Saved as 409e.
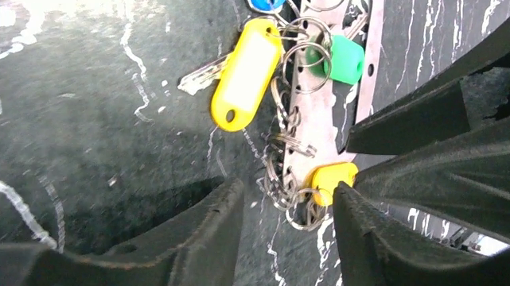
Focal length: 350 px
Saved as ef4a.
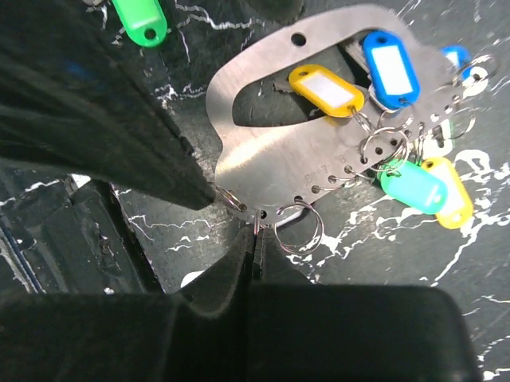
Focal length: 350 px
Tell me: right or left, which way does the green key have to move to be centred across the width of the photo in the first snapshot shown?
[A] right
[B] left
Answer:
B
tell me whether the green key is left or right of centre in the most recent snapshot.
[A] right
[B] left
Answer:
A
